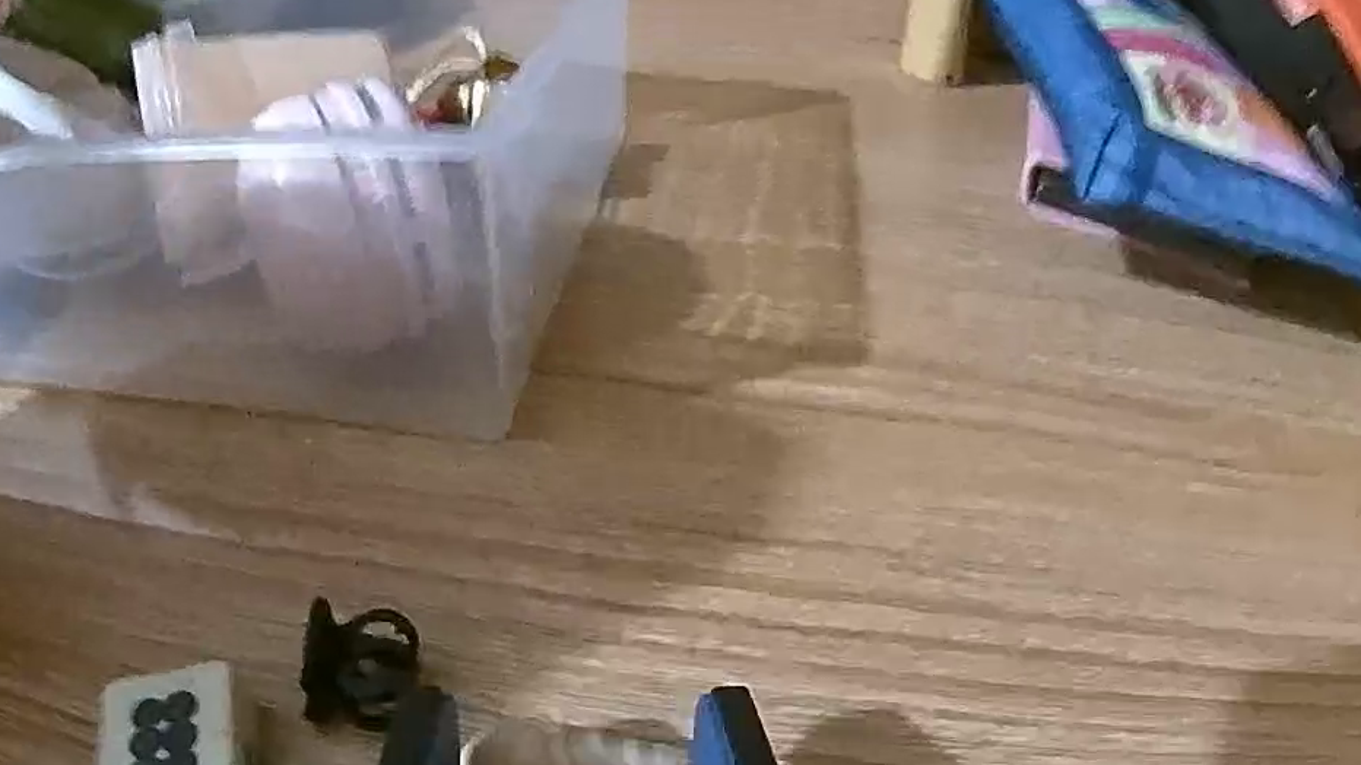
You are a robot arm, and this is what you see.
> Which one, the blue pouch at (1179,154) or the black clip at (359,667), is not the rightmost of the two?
the black clip
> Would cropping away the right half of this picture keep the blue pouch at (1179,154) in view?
no
